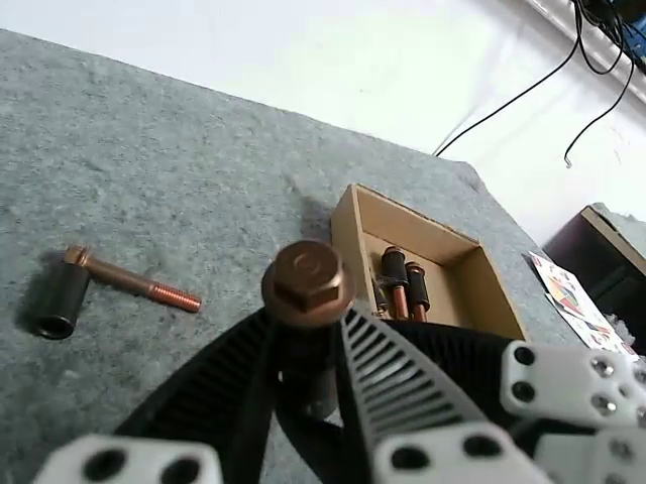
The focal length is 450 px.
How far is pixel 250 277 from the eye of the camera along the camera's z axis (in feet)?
0.90

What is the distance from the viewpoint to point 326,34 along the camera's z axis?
535 millimetres

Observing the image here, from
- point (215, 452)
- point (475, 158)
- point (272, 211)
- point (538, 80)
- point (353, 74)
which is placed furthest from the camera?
point (475, 158)

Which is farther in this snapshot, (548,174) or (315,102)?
(548,174)

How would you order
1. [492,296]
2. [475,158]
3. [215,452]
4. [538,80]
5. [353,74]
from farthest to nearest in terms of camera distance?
[475,158], [538,80], [353,74], [492,296], [215,452]

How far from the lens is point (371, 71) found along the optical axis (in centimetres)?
60.9

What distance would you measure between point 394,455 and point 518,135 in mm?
923

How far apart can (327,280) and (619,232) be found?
1218 mm

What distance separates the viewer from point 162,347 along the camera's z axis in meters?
0.21

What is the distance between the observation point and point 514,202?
3.514 ft

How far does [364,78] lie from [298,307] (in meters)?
0.56

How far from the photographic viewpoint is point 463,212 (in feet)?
1.71

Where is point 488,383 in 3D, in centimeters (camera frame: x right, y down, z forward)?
(4.7, 4.1, 13.1)

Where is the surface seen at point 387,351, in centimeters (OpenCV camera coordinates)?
(1.4, 2.4, 10.0)

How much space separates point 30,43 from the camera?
12.85 inches

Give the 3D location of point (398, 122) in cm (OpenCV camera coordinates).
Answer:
(11.8, -18.7, 71.4)

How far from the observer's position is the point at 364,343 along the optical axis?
103 millimetres

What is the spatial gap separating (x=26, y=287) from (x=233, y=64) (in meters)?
0.37

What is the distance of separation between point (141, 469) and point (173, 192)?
244 millimetres

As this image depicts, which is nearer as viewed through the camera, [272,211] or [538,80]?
[272,211]

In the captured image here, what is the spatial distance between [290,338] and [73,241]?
0.17 meters

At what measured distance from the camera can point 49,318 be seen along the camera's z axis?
0.19 meters

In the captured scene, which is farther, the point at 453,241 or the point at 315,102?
the point at 315,102
